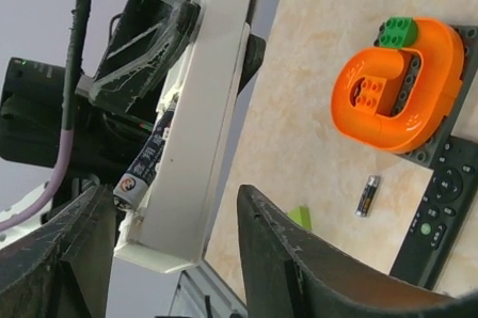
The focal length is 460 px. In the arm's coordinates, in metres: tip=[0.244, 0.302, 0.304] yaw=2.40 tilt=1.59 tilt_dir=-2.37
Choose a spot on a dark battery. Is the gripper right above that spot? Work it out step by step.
Dark battery: at (143, 164)
Spot straight below the gripper: (173, 193)
Gap right in the picture ≈ -0.007 m
Gap up in the picture ≈ 0.013 m
Picture right, in the arm's axes = (cos(yaw), sin(yaw)) = (cos(2.40), sin(2.40)) = (-0.737, 0.675)
Picture up, in the arm's axes = (-sin(yaw), cos(yaw)) = (-0.675, -0.737)
Move = gap right · picture right + gap up · picture up = -0.007 · (-0.737, 0.675) + 0.013 · (-0.675, -0.737) = (-0.004, -0.014) m
Target = tip + move = (0.244, 0.302) + (-0.004, -0.014) = (0.240, 0.288) m
Length of the move = √((-0.004)² + (-0.014)²) = 0.015 m
Lined up (within 0.02 m)? 0.015 < 0.02, so yes
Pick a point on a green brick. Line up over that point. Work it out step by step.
Green brick: at (398, 31)
Spot straight below the gripper: (173, 193)
Gap right in the picture ≈ -0.031 m, ignoring height (the point only appears right of the landing spot because of the viewpoint)
Gap up in the picture ≈ 0.285 m
Picture right, in the arm's axes = (cos(yaw), sin(yaw)) = (cos(2.40), sin(2.40)) = (-0.737, 0.675)
Picture up, in the arm's axes = (-sin(yaw), cos(yaw)) = (-0.675, -0.737)
Move = gap right · picture right + gap up · picture up = -0.031 · (-0.737, 0.675) + 0.285 · (-0.675, -0.737) = (-0.170, -0.231) m
Target = tip + move = (0.244, 0.302) + (-0.170, -0.231) = (0.074, 0.071) m
Length of the move = √((-0.170)² + (-0.231)²) = 0.287 m
Lined up before the move (within 0.02 m)? 0.287 ≥ 0.02, so no
